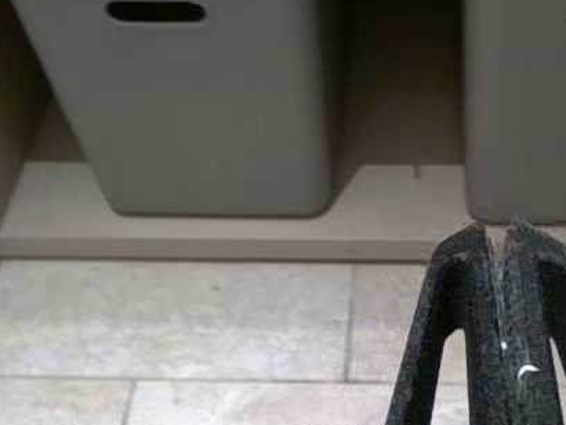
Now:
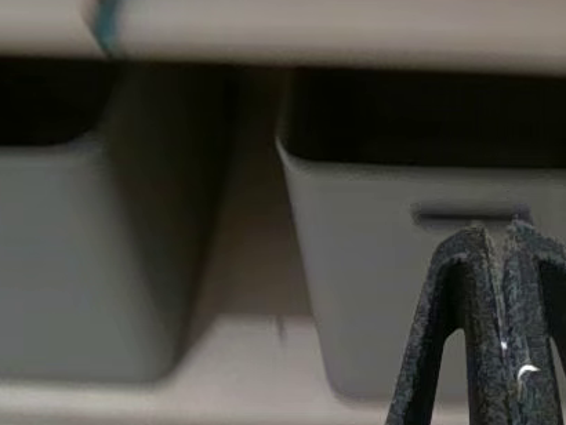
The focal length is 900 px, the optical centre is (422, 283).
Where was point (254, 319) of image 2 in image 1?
[391, 163]
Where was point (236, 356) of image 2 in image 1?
[380, 193]
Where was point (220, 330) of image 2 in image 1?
[363, 171]
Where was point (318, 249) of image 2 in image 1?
[486, 59]
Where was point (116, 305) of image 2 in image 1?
[299, 128]
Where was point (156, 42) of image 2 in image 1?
out of view
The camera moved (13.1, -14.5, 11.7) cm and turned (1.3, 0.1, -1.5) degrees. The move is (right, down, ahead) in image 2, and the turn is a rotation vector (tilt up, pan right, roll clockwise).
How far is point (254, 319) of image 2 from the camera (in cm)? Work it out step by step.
Match in image 1: (391, 163)
Lens distortion: small
Corrected for the turn = (391, 163) rotated by (-1.3, -0.1, 1.5) degrees = (392, 183)
Shift in x = 392 − 254 = 138 px
Pixels from centre = 392 − 422 = -30 px
Depth = (focal length × move right − pixels from centre × move ahead) / shift = (900 × 13.1 − (-30) × 11.7) / 138 = (11790 − (-351)) / 138 = 12141 / 138 = 88.0 cm
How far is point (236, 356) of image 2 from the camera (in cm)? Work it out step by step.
Match in image 1: (380, 193)
Lens distortion: small
Corrected for the turn = (380, 193) rotated by (-1.3, -0.1, 1.5) degrees = (381, 212)
Shift in x = 381 − 236 = 145 px
Pixels from centre = 381 − 422 = -41 px
Depth = (focal length × move right − pixels from centre × move ahead) / shift = (900 × 13.1 − (-41) × 11.7) / 145 = (11790 − (-479.7)) / 145 = 12269.7 / 145 = 84.6 cm
